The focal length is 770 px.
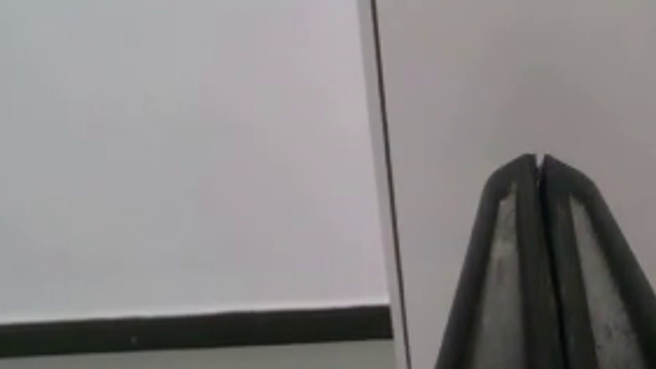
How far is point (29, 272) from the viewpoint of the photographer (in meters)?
1.147

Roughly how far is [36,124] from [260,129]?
259 millimetres

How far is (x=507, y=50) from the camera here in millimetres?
525

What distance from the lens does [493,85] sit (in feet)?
1.784

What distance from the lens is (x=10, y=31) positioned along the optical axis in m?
0.904

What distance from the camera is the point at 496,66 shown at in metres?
0.535

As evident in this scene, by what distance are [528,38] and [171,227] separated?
2.204 feet

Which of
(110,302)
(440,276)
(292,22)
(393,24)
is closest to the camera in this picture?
(393,24)

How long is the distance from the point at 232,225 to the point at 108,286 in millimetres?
223

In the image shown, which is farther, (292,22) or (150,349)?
(150,349)

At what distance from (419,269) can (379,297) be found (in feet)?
1.561

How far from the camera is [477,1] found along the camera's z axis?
50.2 centimetres

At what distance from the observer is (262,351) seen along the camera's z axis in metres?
1.199

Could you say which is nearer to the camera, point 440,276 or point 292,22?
point 440,276

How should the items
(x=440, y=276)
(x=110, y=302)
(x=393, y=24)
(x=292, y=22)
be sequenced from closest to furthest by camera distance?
(x=393, y=24) < (x=440, y=276) < (x=292, y=22) < (x=110, y=302)

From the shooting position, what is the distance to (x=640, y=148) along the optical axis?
58.0 centimetres

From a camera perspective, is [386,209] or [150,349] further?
[150,349]

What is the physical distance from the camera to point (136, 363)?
1.219 m

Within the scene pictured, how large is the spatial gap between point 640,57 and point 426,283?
0.892 feet

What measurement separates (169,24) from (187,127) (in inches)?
5.32

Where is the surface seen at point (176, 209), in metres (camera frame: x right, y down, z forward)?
(-0.191, 0.033, 1.053)

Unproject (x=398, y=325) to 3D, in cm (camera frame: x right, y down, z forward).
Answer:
(6.6, 13.1, 70.8)

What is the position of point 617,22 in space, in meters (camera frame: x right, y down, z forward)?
(0.200, -0.113, 0.509)
